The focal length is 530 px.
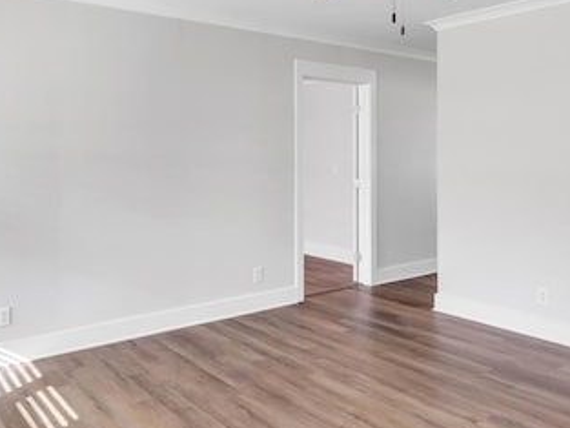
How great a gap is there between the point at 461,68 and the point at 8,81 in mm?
3602

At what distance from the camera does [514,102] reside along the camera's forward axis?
437cm

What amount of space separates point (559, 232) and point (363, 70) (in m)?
2.27

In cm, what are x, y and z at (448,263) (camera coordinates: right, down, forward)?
(136, 39, 485)

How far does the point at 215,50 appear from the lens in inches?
166

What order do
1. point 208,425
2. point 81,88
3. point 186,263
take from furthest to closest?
point 186,263
point 81,88
point 208,425

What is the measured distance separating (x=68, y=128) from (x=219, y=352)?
1.86 m

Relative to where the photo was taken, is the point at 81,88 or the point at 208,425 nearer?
the point at 208,425

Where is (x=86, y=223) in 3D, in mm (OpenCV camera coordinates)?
(-1400, 63, 3596)

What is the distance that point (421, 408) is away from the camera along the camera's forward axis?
3.09 meters

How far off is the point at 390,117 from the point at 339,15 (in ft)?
5.52

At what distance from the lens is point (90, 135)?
11.7 feet

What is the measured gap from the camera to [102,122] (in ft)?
11.8

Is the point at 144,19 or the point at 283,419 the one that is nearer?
the point at 283,419

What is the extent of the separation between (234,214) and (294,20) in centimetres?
170

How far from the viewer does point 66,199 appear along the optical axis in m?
3.48

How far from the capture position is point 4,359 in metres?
3.31

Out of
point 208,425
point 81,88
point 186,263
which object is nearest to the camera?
point 208,425

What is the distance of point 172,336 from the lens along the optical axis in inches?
158

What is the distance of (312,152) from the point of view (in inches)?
289

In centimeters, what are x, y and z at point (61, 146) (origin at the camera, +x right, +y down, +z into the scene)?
(-153, -46, 342)

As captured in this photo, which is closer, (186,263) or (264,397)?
(264,397)

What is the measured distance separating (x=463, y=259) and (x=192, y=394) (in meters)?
2.68
